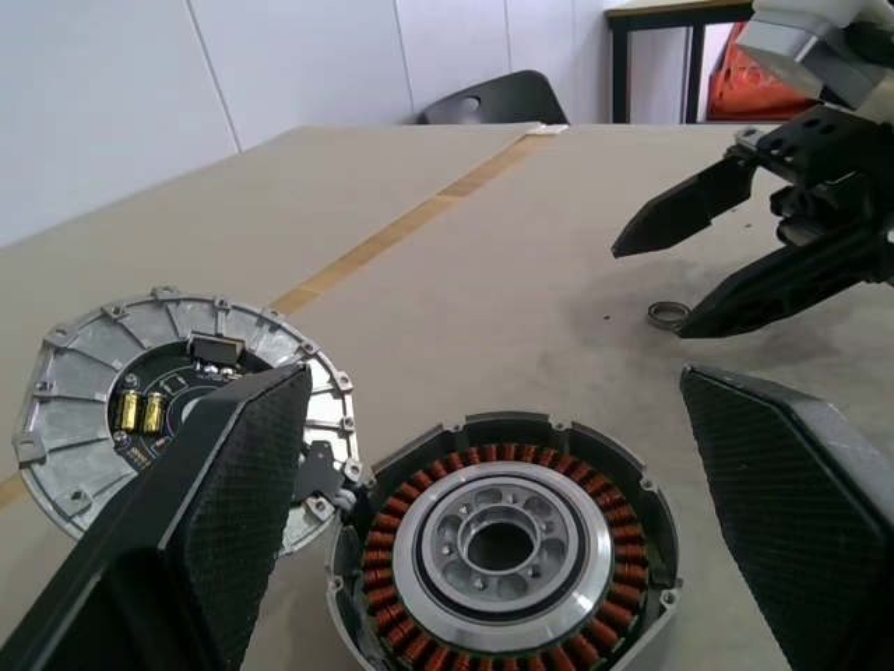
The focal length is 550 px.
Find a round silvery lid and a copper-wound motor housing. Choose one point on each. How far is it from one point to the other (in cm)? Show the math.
Round silvery lid: pixel (122, 371), depth ~ 14.8 cm
Copper-wound motor housing: pixel (507, 544), depth ~ 15.0 cm
Difference in the image plane ~ 11.7 cm
Depth difference = 15.0 - 14.8 = 0.2 cm
Total distance = sqrt(difference in the image plane**2 + depth difference**2) = sqrt(11.7**2 + 0.2**2) = 11.7 cm
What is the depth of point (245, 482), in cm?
7.2
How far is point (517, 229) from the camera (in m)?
0.363
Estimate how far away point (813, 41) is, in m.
0.180
